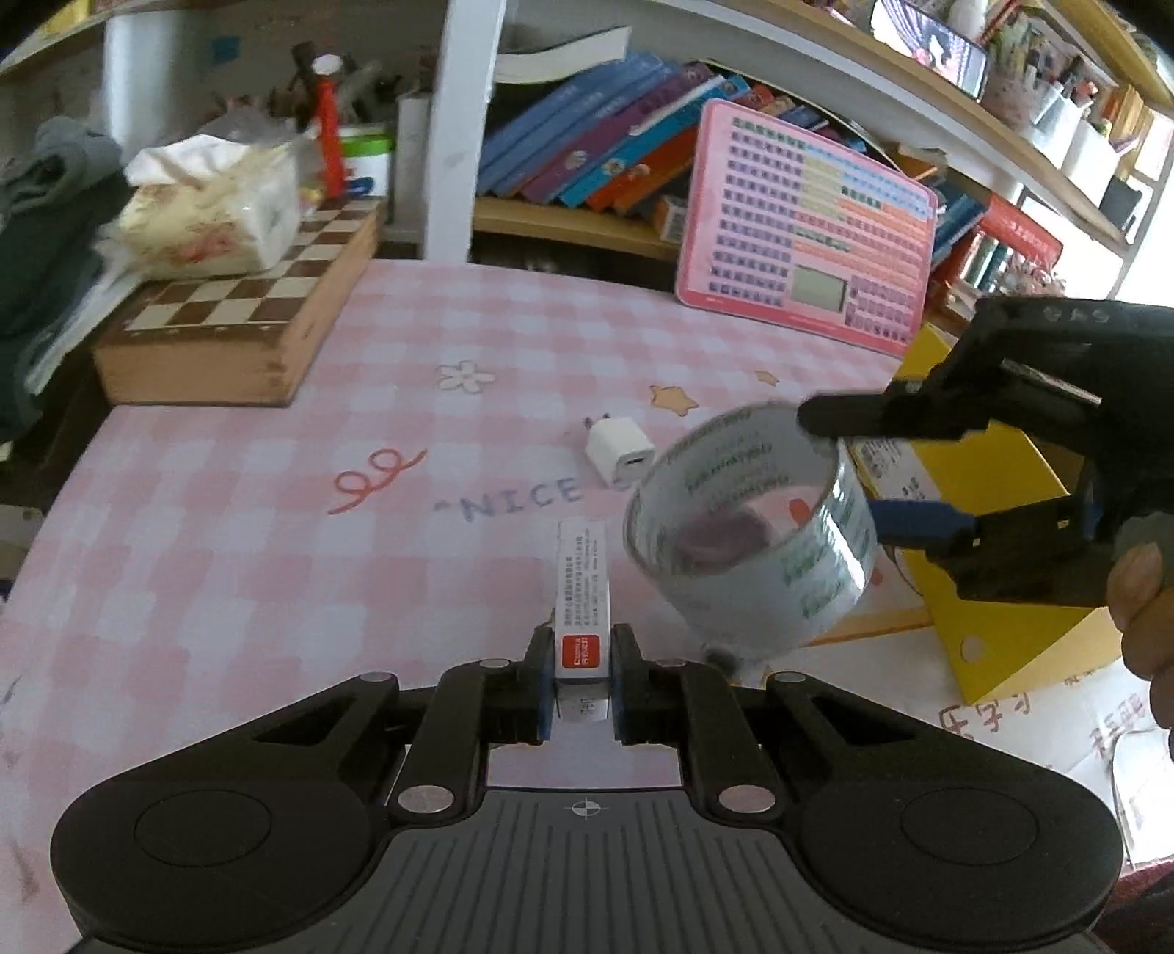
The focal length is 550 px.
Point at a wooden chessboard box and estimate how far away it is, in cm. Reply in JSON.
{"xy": [243, 309], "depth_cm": 27.4}
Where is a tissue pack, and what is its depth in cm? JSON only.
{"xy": [213, 213], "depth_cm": 24.9}
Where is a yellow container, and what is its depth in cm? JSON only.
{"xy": [979, 649], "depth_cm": 24.5}
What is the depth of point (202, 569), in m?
0.211
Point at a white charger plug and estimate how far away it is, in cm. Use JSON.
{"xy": [621, 450], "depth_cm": 29.1}
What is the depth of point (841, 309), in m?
0.525
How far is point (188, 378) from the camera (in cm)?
26.4
